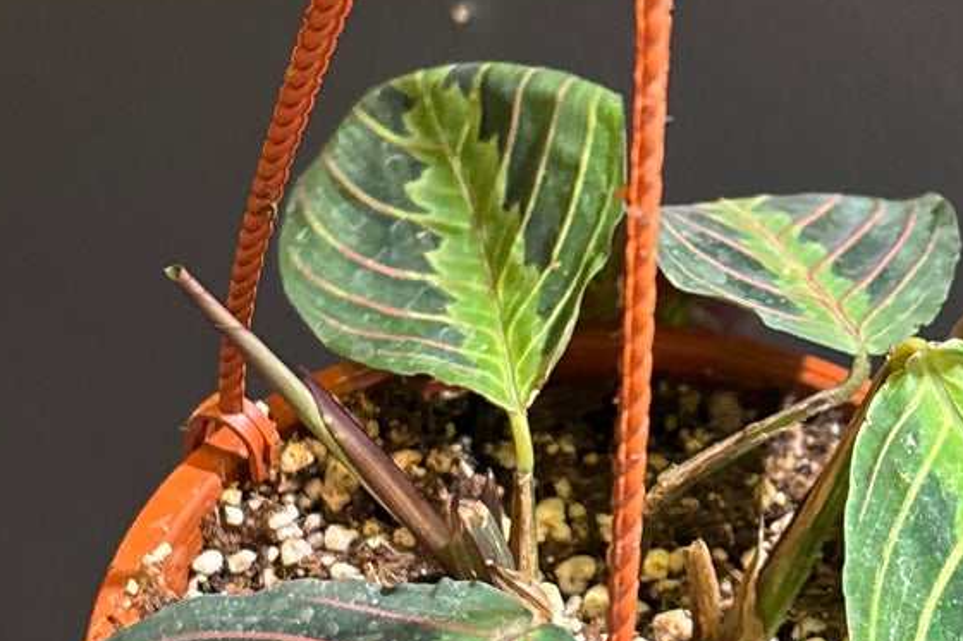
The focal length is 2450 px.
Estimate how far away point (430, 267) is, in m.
0.386
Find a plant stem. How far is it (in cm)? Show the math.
Location: (344, 439)
Opposite edges: (172, 267), (480, 574)
Apparent size = sqrt((480 - 172)**2 + (574 - 267)**2) = 435 px
Real size ~ 6.6 cm
Depth = focal length * real size / apparent size = 2450 * 6.6 / 435 = 37.2 cm
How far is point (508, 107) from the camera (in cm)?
40.0
